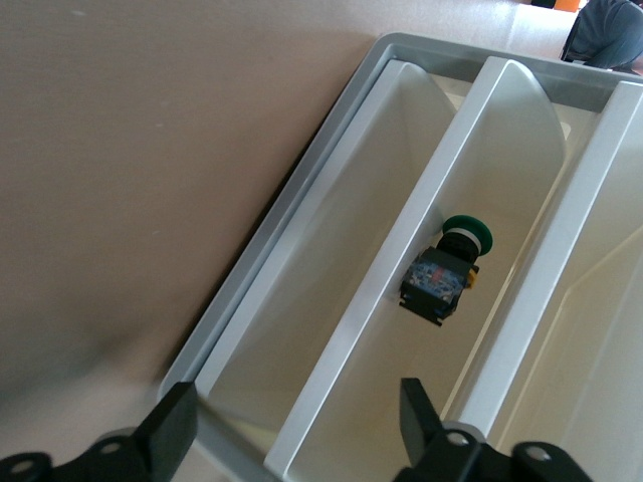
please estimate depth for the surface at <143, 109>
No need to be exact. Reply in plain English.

Looks like 15 centimeters.

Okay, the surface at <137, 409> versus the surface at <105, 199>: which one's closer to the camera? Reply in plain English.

The surface at <105, 199> sits closer.

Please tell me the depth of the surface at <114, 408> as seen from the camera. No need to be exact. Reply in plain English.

It's about 21 centimeters away.

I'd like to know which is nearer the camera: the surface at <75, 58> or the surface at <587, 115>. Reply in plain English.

The surface at <75, 58> is the nearer one.

